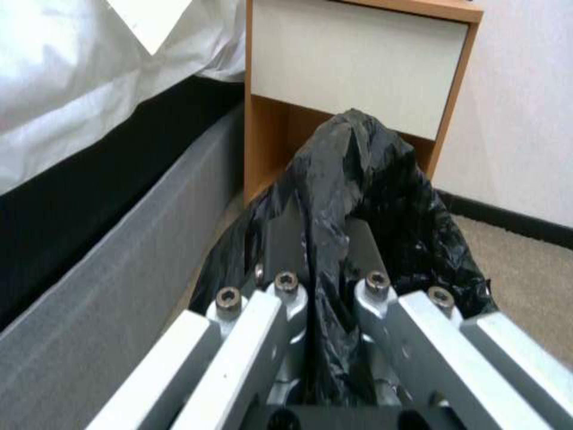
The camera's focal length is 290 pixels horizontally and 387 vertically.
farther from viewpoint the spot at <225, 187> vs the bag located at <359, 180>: the spot at <225, 187>
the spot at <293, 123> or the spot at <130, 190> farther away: the spot at <293, 123>
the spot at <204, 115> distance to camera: 25.2 inches
